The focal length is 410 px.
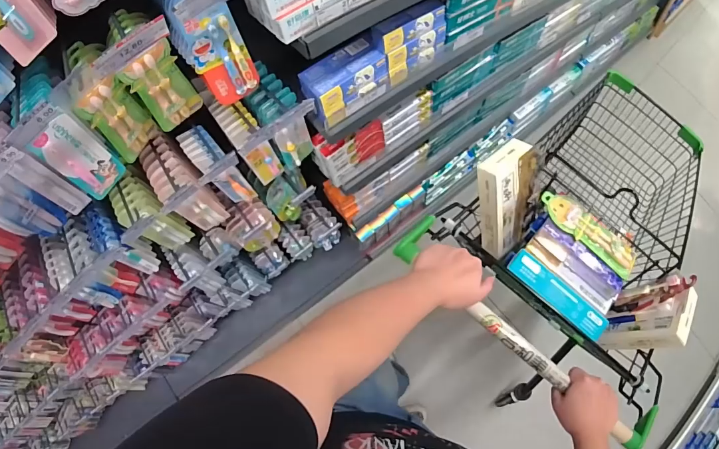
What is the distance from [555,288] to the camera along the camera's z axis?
2.077 feet

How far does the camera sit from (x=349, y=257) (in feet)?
4.594

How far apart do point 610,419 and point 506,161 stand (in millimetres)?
461

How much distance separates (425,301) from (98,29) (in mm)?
590

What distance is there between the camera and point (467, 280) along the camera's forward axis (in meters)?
0.538

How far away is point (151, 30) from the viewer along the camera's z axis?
1.274 ft

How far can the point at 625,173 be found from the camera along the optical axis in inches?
41.99

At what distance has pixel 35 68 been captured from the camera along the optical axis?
1.432ft

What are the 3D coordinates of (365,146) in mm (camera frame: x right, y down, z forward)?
(14, -181, 941)

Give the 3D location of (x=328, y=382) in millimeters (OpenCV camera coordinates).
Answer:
(-26, 130, 321)

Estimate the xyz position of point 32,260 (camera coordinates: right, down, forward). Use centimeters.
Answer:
(-70.5, 8.1, 67.3)

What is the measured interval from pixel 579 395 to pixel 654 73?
1.991m

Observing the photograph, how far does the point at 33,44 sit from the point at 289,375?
1.565ft

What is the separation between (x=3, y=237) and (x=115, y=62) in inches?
21.00

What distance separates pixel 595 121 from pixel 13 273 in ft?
5.201

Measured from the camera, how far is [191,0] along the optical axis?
39.2cm

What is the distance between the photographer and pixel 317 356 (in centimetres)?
31.7

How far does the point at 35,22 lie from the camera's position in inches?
12.66
